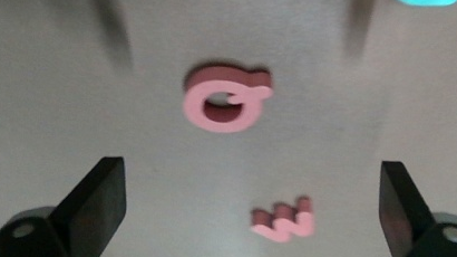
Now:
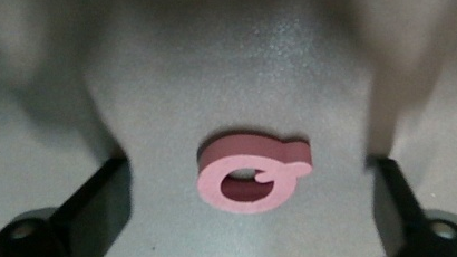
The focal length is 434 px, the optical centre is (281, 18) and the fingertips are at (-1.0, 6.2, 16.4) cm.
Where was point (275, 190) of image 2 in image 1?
[245, 111]
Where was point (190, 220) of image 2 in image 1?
[180, 140]
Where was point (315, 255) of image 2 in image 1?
[289, 176]
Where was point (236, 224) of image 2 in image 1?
[218, 143]
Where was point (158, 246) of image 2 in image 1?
[159, 168]
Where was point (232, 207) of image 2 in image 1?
[212, 127]
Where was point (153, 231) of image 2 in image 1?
[153, 153]
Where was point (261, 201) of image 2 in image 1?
[235, 122]
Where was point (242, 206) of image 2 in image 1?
[220, 126]
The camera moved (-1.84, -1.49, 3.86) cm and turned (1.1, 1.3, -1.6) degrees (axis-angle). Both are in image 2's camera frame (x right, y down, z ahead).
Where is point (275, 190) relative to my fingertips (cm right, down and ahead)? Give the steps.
Same point in image 1: (245, 111)
Lens distortion: small
Without the rotation = (245, 111) rotated by (-1.1, -1.3, 1.6) degrees = (232, 119)
Parallax in y = 119 - 190 = -71 px
Pixels from centre = 119 - 18 = 101 px
Depth = (focal length · move down - pixels from centre · move ahead) / parallax = (434 · (-1.49) - 101 · 3.86) / (-71) = (-646.66 - 389.86) / (-71) = -1036.52 / (-71) = 14.6 cm
Right of the camera = (x - centre x) · depth / focal length = (275 - 281) · 14.6 / 434 = -0.2 cm
Down from the camera = (y - centre y) · depth / focal length = (190 - 18) · 14.6 / 434 = 5.8 cm
From the fingertips = (right, down, depth) - fingertips = (-0.2, 5.8, 14.6) - (-1.0, 6.2, 16.4) = (0.8, -0.4, -1.8) cm
If I closed now, would that point be between the fingertips? yes
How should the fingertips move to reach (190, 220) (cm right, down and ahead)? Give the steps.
Same point in image 1: (180, 140)
Lens distortion: small
Without the rotation = (180, 140) rotated by (-1.1, -1.3, 1.6) degrees = (165, 147)
Parallax in y = 147 - 220 = -73 px
Pixels from centre = 147 - 18 = 129 px
Depth = (focal length · move down - pixels from centre · move ahead) / parallax = (434 · (-1.49) - 129 · 3.86) / (-73) = (-646.66 - 497.94) / (-73) = -1144.6 / (-73) = 15.7 cm
Right of the camera = (x - centre x) · depth / focal length = (190 - 281) · 15.7 / 434 = -3.3 cm
Down from the camera = (y - centre y) · depth / focal length = (220 - 18) · 15.7 / 434 = 7.3 cm
From the fingertips = (right, down, depth) - fingertips = (-3.3, 7.3, 15.7) - (-1.0, 6.2, 16.4) = (-2.3, 1.1, -0.7) cm
If I closed now, would that point be between the fingertips? maybe
